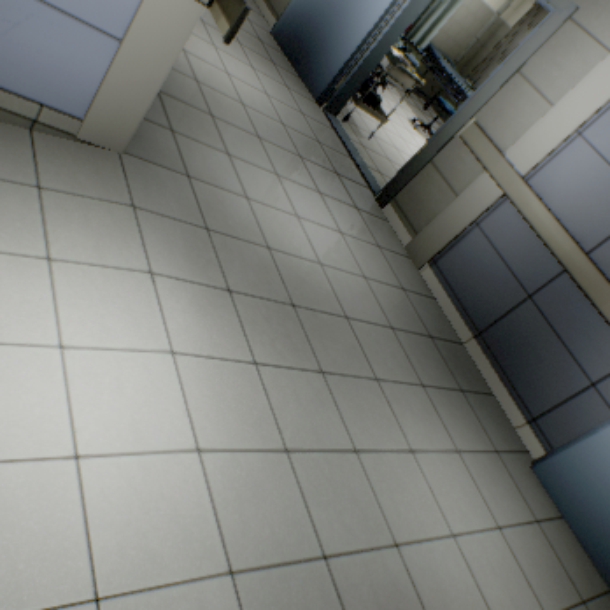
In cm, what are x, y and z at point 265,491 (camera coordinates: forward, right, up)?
(236, -18, -81)

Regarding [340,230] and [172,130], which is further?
[340,230]

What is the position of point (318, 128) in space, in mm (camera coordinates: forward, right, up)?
(6169, 113, 1864)

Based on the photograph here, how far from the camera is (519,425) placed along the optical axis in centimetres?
441

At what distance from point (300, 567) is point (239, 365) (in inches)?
39.3

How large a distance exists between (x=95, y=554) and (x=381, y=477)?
5.29 feet

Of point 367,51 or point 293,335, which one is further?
point 367,51

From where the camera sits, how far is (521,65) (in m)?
4.97

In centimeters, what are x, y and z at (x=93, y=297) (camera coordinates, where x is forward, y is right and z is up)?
(250, -97, 3)

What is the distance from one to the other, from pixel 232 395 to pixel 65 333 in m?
0.80

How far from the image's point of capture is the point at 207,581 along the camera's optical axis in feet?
6.33

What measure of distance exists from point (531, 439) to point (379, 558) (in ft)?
7.32

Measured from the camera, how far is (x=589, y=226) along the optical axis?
4355 mm

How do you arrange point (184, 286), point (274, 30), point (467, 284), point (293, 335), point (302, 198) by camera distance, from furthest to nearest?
1. point (274, 30)
2. point (467, 284)
3. point (302, 198)
4. point (293, 335)
5. point (184, 286)

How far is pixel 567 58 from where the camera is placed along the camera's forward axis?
186 inches

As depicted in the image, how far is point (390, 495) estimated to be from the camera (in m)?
2.91

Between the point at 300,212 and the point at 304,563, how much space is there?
284 centimetres

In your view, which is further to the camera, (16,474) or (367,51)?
(367,51)

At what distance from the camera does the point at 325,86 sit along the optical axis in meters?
6.59

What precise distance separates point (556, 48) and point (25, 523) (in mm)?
5045

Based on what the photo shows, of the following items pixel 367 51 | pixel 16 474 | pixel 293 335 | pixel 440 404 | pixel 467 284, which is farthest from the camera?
pixel 367 51

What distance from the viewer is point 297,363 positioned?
3.13 metres

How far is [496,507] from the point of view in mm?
3511
